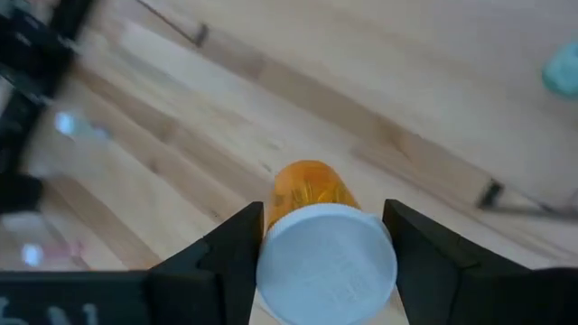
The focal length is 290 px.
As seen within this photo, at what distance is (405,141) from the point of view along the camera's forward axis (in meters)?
0.29

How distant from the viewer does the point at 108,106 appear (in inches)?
18.19

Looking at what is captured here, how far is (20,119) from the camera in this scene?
1.702ft

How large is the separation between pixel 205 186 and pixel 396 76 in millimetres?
261

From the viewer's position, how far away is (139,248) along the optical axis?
40.7 centimetres

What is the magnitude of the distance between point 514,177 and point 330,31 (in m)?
0.23

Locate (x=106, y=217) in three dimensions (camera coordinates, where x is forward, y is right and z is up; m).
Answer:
(0.439, -0.282, -0.081)

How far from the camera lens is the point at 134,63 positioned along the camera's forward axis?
1.479 ft

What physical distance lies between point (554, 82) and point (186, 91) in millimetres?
404

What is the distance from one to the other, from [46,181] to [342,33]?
54.8cm

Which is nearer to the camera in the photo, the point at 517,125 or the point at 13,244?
the point at 517,125

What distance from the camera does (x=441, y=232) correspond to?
0.08 metres

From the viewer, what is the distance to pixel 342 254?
3.19 inches

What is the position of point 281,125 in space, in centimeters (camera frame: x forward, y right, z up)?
(34.3, -1.2, 4.5)

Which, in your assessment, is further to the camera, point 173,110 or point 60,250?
point 60,250

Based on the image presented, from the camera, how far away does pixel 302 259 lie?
8.2cm

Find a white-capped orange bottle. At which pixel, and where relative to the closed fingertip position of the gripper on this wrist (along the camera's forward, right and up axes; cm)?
(311, 230), offset (-2.9, -0.5, 0.0)

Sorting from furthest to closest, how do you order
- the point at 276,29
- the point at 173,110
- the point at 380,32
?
1. the point at 173,110
2. the point at 276,29
3. the point at 380,32
